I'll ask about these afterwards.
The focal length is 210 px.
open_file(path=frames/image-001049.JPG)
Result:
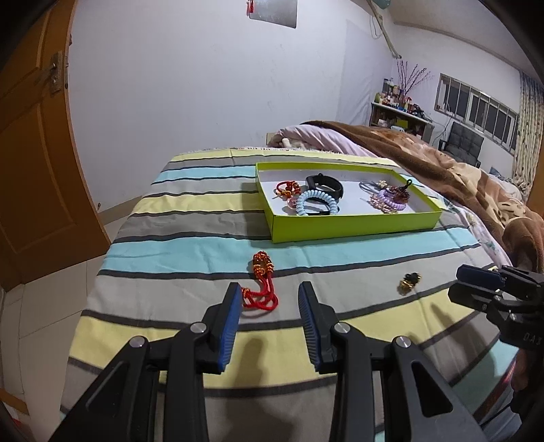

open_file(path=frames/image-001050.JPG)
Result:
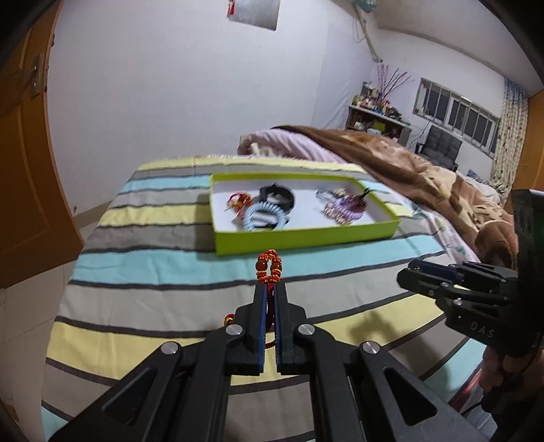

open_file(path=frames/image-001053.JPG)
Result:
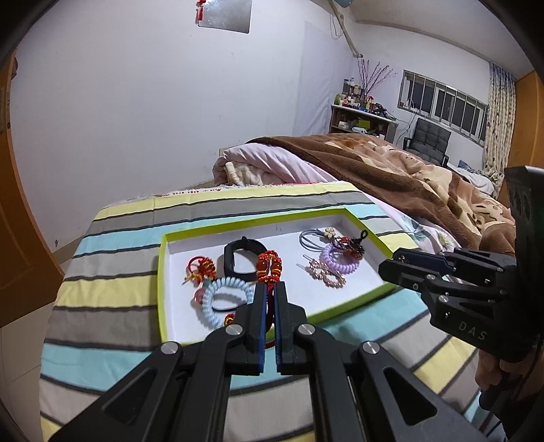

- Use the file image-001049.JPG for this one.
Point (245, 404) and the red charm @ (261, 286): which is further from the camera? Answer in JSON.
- {"estimate": "red charm @ (261, 286)"}
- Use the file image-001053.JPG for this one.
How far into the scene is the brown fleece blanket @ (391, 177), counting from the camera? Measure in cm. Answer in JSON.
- {"estimate_cm": 61.7}
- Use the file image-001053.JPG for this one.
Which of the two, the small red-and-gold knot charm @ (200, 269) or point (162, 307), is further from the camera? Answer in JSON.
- {"estimate": "small red-and-gold knot charm @ (200, 269)"}
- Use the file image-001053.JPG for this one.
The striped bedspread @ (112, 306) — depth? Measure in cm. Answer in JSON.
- {"estimate_cm": 17.8}
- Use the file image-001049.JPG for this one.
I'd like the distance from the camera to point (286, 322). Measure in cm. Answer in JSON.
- {"estimate_cm": 15.2}
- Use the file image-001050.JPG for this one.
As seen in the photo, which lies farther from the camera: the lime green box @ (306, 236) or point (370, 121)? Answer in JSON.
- {"estimate": "point (370, 121)"}
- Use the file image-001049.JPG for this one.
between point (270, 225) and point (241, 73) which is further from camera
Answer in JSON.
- {"estimate": "point (241, 73)"}
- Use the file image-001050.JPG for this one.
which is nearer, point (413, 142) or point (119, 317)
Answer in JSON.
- {"estimate": "point (119, 317)"}
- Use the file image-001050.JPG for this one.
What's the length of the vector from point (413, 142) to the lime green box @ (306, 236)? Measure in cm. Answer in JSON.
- {"estimate_cm": 263.6}
